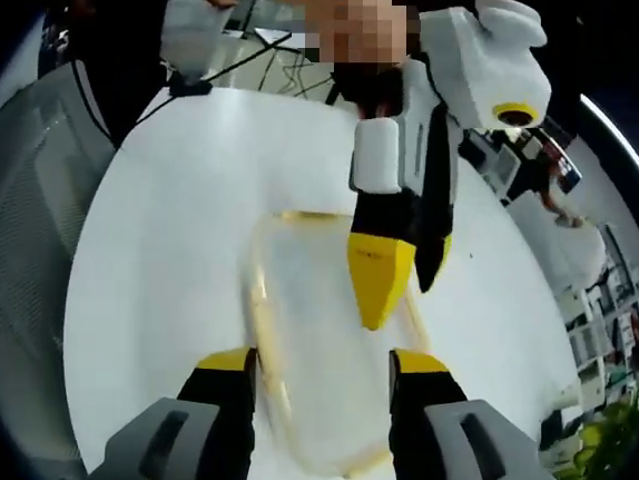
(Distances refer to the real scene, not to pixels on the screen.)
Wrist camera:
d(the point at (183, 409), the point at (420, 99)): 14.6 cm
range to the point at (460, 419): 4.4 cm
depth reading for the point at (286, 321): 19.5 cm
